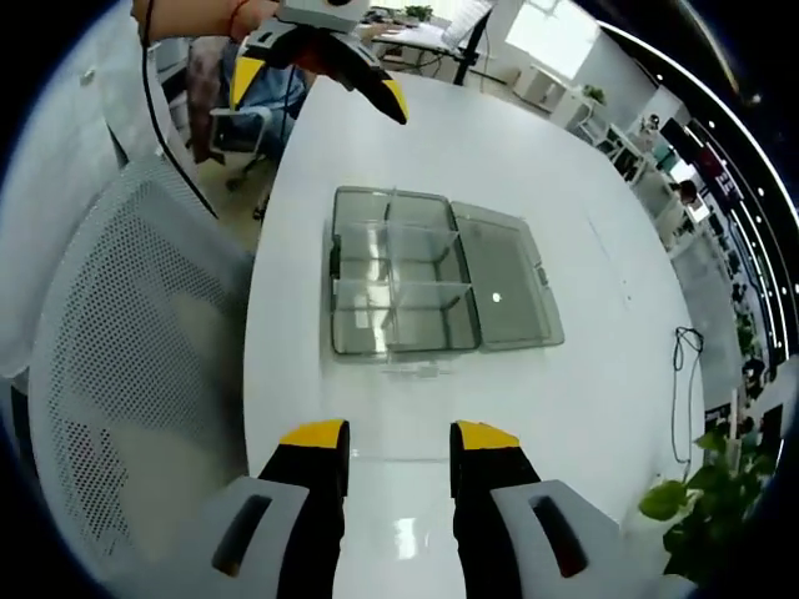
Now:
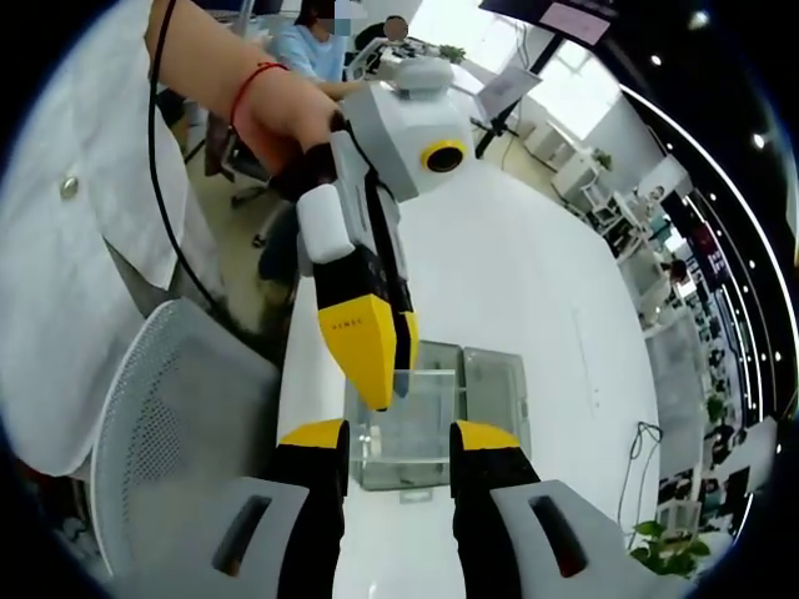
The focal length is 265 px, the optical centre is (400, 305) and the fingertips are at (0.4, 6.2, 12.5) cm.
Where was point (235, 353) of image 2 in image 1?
[203, 221]
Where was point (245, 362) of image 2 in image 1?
[213, 233]
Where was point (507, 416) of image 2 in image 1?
[521, 280]
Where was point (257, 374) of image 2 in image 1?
[228, 254]
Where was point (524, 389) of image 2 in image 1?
[538, 257]
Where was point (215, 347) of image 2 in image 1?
[182, 205]
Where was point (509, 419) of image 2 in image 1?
[525, 284]
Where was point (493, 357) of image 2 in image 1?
[492, 217]
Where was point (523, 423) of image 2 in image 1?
[545, 292]
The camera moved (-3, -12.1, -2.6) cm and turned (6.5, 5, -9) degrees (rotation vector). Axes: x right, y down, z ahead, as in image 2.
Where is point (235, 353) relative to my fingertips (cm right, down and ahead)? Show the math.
In image 1: (203, 221)
Lens distortion: too large to triangulate
Depth: about 18.4 cm
Right of the camera: about -13.5 cm
Down from the camera: about 3.9 cm
From the fingertips = (right, down, depth) - fingertips = (-13.5, 3.9, 18.4) - (0.4, 6.2, 12.5) = (-13.9, -2.3, 5.9) cm
If I closed now, would that point be between the fingertips? no
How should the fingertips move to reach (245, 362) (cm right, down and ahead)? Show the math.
In image 1: (213, 233)
Lens distortion: too large to triangulate
Depth: about 20.1 cm
Right of the camera: about -13.7 cm
Down from the camera: about 5.0 cm
From the fingertips = (right, down, depth) - fingertips = (-13.7, 5.0, 20.1) - (0.4, 6.2, 12.5) = (-14.1, -1.2, 7.6) cm
If I closed now, would that point be between the fingertips? no
